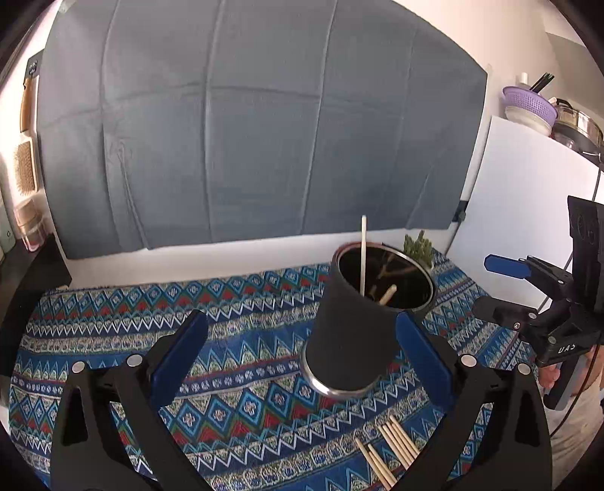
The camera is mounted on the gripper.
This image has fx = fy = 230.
How far off is the surface at (435, 67) from whoever took this picture (meters)?
Answer: 0.382
What distance is there between the surface at (458, 304) and the surface at (420, 235) (meters)?
Answer: 0.187
Could you check which is nearer to the camera, the surface at (135, 184) or the surface at (420, 235)?
Answer: surface at (135, 184)
which is deeper the surface at (458, 304) or the surface at (248, 56)
Answer: surface at (458, 304)
Which is nearer to us in this shot, the surface at (320, 114) or the surface at (404, 332)?
Answer: surface at (404, 332)
Give the 3D distance separating the surface at (135, 184) and the surface at (248, 56). (Unit: meters)
Answer: 0.300
Length of the straight line joining the surface at (320, 114) and the surface at (404, 332) (meters)?
Answer: 0.409
